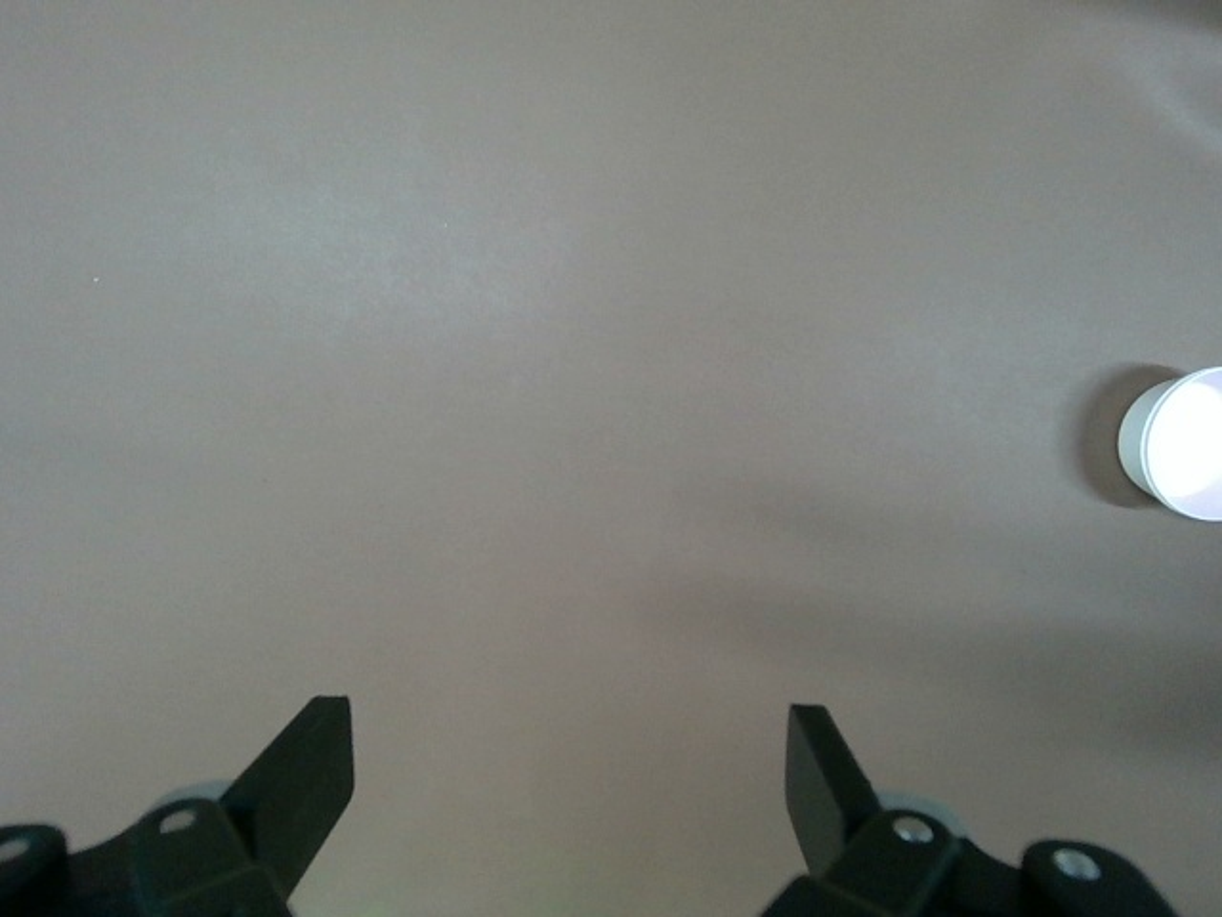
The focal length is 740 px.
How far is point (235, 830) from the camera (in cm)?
11.2
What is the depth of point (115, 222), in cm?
59.3
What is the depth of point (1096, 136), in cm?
58.7
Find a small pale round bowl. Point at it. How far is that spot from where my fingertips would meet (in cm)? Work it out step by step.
Where the fingertips would meet: at (570, 746), depth ~ 16.4 cm
Small pale round bowl: at (1182, 446), depth ~ 59.7 cm
Ahead = object depth - fingertip depth = 59.7 - 16.4 = 43.3 cm
Right of the fingertips ~ 47.1 cm
Down from the fingertips ~ -7.9 cm
Straight-line distance = sqrt(ahead**2 + right**2 + down**2) = sqrt(43.3**2 + 47.1**2 + (-7.9)**2) = 64.5 cm
